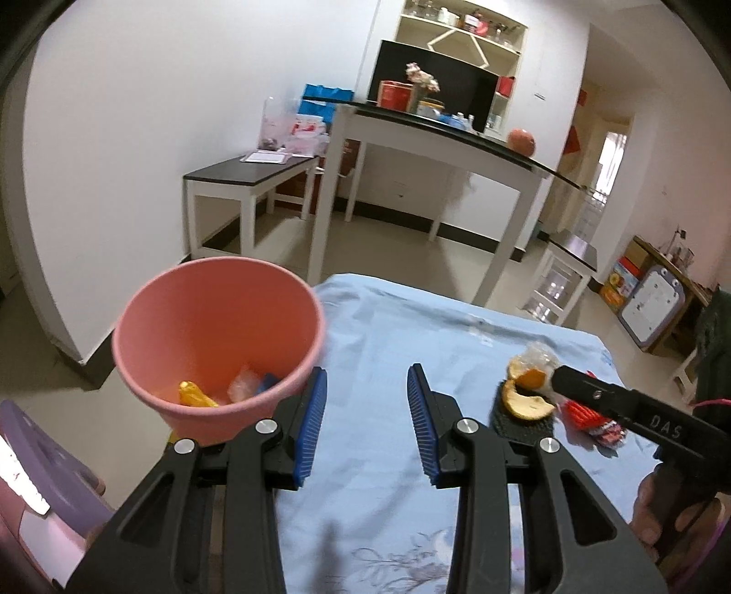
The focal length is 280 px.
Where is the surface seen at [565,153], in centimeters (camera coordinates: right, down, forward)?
(232.6, -172.4, 234.4)

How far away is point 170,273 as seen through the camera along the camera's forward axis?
10.68 inches

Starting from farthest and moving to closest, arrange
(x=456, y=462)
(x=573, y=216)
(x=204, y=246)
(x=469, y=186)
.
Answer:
1. (x=573, y=216)
2. (x=469, y=186)
3. (x=204, y=246)
4. (x=456, y=462)

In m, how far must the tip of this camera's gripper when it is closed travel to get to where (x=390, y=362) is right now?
0.163

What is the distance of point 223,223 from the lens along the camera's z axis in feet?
4.010

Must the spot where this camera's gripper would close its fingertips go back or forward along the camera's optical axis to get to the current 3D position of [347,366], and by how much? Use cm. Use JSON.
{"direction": "forward", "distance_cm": 13.8}

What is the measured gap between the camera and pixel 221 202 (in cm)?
114.9

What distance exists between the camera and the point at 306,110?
4.773ft

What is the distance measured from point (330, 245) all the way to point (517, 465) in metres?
1.506

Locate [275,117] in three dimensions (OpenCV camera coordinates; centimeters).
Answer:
(-51.1, -101.8, 126.7)

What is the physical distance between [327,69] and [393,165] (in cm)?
81.9

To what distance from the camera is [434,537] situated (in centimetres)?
14.9

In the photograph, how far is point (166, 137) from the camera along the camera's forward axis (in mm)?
613

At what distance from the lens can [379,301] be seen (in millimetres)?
348

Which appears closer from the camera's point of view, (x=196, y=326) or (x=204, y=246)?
(x=196, y=326)

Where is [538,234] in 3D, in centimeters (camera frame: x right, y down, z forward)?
(202.5, -78.1, 280.6)

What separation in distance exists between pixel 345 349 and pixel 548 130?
7.044ft

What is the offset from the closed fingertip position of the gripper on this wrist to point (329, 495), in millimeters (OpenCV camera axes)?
(-26, 103, 33)

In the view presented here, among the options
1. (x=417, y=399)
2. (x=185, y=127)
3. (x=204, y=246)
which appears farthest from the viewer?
(x=204, y=246)

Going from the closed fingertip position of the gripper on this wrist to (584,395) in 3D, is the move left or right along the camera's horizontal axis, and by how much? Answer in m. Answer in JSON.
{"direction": "right", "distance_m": 0.128}

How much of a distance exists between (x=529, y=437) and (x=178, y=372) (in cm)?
43.0

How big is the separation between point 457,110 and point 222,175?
1.263 meters

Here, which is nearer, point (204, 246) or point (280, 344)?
point (280, 344)

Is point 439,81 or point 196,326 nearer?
point 196,326

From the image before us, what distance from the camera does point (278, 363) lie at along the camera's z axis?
0.361 metres

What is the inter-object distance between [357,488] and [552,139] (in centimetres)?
226.6

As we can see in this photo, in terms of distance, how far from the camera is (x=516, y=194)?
1758 mm
